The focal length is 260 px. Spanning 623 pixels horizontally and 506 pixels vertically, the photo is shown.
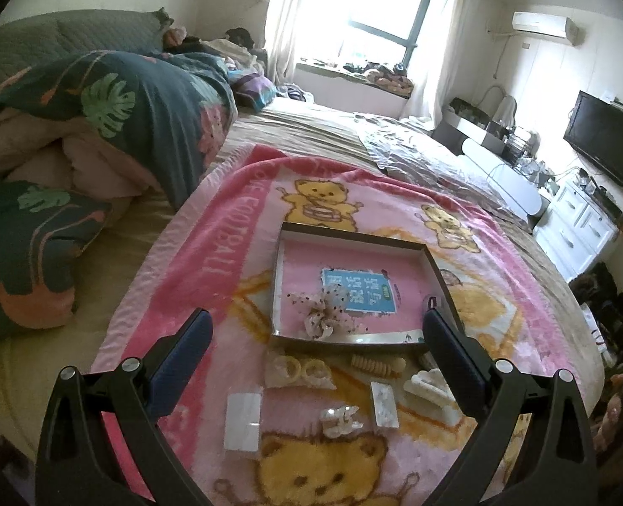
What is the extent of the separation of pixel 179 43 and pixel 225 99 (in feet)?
4.972

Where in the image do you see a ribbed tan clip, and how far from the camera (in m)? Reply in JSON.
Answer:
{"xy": [378, 365], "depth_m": 0.311}

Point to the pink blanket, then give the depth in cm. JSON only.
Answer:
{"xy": [232, 242], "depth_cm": 44.0}

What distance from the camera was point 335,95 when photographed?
94.14 inches

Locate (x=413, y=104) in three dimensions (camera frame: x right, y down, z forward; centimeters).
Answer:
(112.6, -164.3, 237.1)

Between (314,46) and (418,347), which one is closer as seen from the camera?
(418,347)

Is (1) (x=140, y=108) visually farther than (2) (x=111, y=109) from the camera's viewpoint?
Yes

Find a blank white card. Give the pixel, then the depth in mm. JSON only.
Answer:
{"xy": [242, 420], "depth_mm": 223}

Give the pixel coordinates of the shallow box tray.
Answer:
(280, 267)

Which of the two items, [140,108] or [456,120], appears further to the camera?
[456,120]

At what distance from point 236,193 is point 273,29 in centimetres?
236.2

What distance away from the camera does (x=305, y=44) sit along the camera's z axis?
2133 mm

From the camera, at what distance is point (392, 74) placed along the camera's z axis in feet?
7.301

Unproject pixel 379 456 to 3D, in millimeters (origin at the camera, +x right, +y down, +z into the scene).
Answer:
(76, 235, 222)

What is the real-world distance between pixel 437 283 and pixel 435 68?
8.909 ft

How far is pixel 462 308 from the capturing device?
441mm

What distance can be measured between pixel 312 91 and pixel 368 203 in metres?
2.331

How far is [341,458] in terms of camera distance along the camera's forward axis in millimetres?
218

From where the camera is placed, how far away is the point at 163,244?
1.239ft

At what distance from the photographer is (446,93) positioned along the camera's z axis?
2175 mm

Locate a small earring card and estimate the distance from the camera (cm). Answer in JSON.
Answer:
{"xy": [384, 404], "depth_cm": 26.5}

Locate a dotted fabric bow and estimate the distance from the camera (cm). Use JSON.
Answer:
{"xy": [327, 315], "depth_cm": 34.9}

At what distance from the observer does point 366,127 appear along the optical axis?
128.6 centimetres
